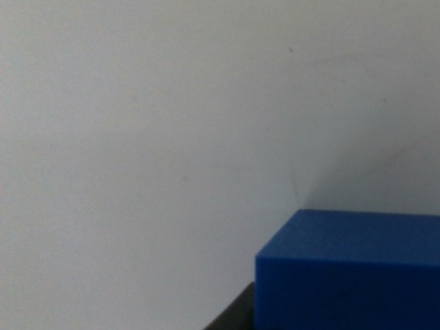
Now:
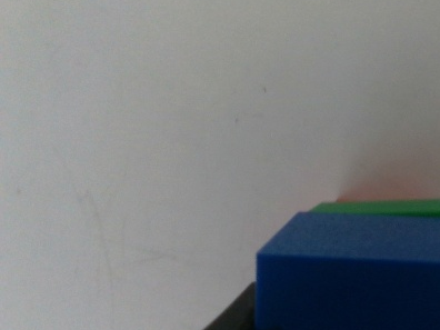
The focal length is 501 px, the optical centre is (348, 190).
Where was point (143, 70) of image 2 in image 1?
out of view
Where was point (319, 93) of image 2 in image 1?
out of view
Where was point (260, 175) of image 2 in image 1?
out of view
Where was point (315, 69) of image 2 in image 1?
out of view
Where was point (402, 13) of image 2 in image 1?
out of view
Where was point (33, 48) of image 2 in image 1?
out of view
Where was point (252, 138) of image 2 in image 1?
out of view
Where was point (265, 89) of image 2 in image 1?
out of view
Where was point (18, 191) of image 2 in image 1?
out of view
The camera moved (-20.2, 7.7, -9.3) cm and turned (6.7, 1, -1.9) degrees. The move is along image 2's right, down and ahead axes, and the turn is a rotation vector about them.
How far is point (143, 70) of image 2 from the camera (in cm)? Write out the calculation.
Same point in image 1: out of view, so can't triangulate
Depth by eye ≈ 24.1 cm
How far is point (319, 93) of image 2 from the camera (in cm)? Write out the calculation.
Same point in image 1: out of view, so can't triangulate
Depth by eye ≈ 24.0 cm
